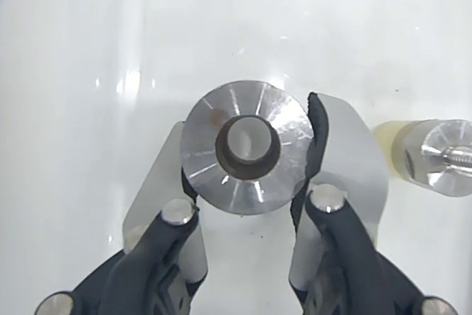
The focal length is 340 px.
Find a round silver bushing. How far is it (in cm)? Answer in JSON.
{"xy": [248, 134], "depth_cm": 9.8}
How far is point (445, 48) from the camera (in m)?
0.152
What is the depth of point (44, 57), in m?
0.146
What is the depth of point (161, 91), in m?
0.149
